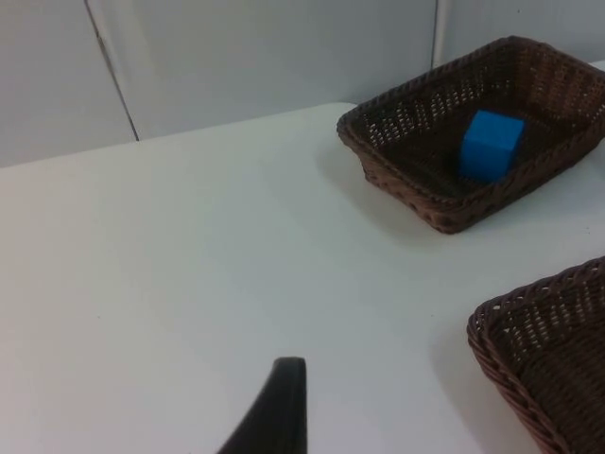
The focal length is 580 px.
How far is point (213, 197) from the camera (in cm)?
66.8
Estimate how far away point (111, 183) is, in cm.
70.1
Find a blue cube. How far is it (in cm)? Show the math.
Position in the image: (491, 145)
Edges: (477, 181), (500, 114)
Size in the image = sqrt((500 - 477)^2 + (181 - 114)^2) = 71 px
Actual size: about 7.2 cm
Distance from the camera = focal length * actual size / size in the image = 580 * 7.2 / 71 = 58.8 cm
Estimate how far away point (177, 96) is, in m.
0.72
